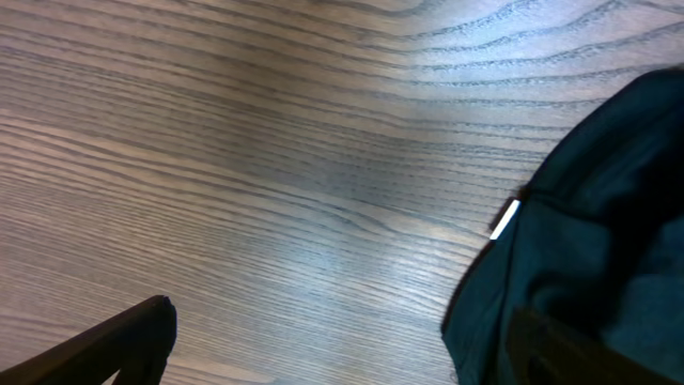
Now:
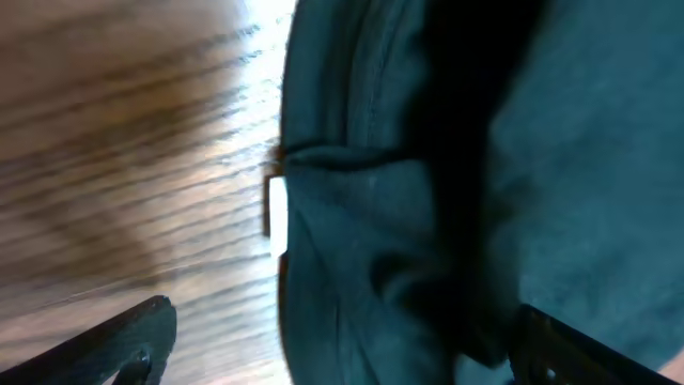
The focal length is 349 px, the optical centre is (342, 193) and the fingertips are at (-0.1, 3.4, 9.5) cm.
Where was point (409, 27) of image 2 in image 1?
[638, 164]
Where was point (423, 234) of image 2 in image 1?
[587, 270]
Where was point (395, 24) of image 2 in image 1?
[631, 159]
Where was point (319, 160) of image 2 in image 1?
[549, 203]
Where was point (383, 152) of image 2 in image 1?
[587, 214]
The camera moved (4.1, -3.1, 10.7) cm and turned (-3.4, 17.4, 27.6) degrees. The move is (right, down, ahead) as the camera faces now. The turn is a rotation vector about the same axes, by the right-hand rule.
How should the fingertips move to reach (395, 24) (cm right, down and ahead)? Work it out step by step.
Same point in image 1: (631, 159)
Lens distortion: too large to triangulate
Depth by eye: about 9.4 cm
Right of the camera = (x - centre x) * depth / focal length = (395 - 342) * 9.4 / 349 = 1.4 cm
Down from the camera = (y - centre y) * depth / focal length = (24 - 193) * 9.4 / 349 = -4.6 cm
Offset = (right, down, depth) - fingertips = (1.4, -4.6, 9.4) - (-0.1, 3.4, 9.5) = (1.5, -8.0, -0.1) cm
Between the fingers? no
